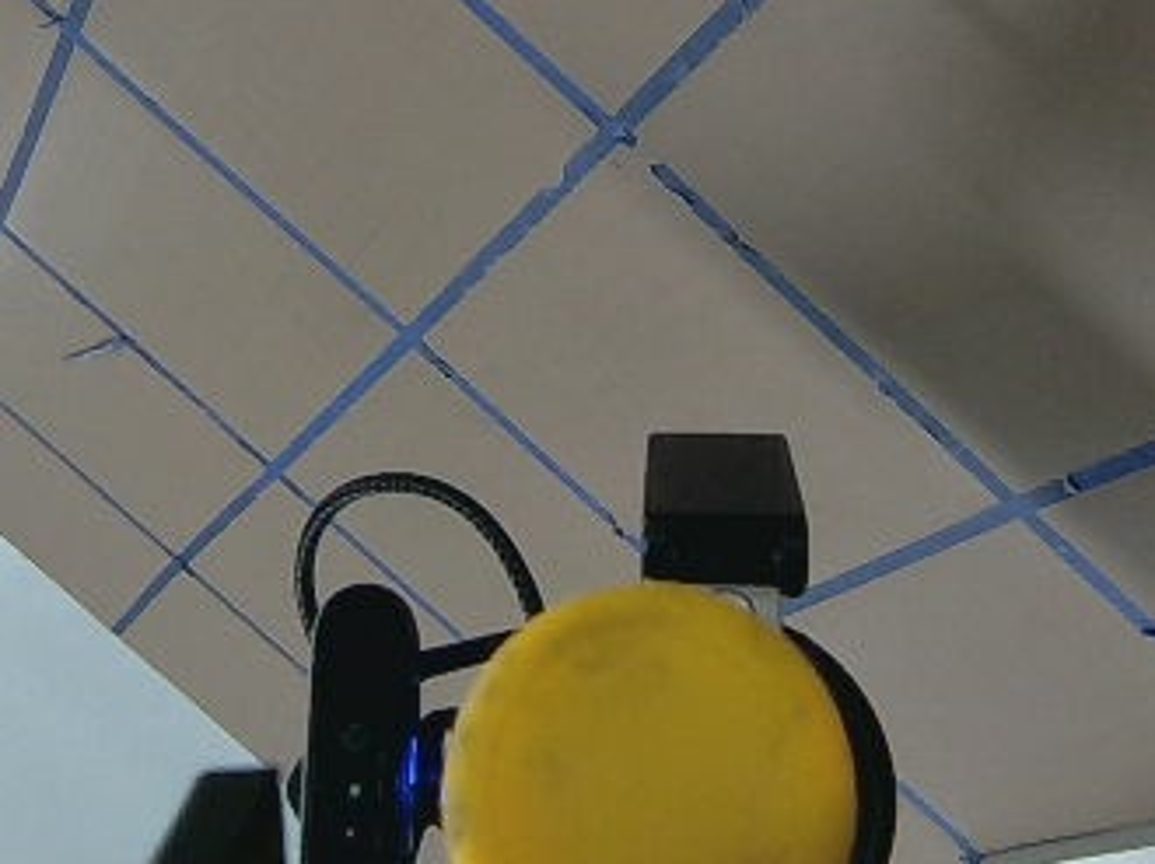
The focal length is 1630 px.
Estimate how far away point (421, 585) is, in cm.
103.2
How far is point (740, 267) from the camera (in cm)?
69.4
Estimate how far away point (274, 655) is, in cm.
123.8
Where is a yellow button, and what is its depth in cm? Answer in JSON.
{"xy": [652, 781], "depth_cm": 17.3}
